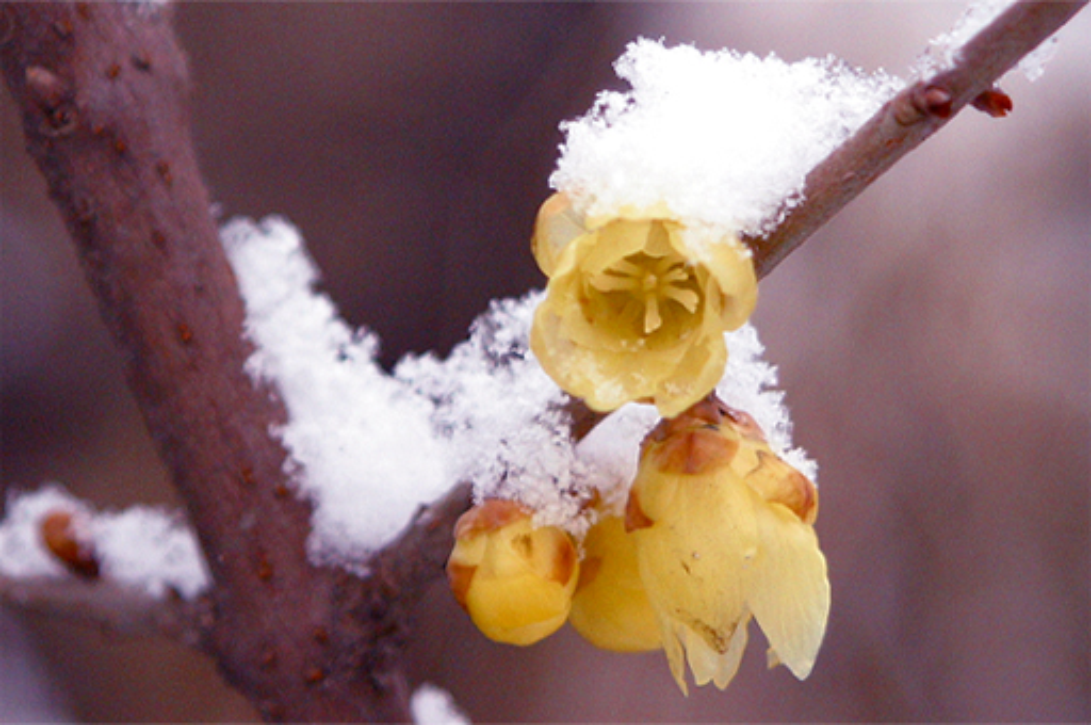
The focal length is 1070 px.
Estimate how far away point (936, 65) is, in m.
0.09
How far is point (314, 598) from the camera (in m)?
0.13
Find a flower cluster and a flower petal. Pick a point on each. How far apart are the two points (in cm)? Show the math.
Flower cluster: at (665, 557), depth ≈ 9.5 cm
Flower petal: at (789, 587), depth ≈ 9.7 cm
Difference in the image plane ≈ 1.2 cm
Depth difference = 9.7 - 9.5 = 0.2 cm
Straight-line distance = √(difference in the image plane² + depth difference²) = √(1.2² + 0.2²) = 1.2 cm
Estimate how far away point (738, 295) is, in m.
0.09
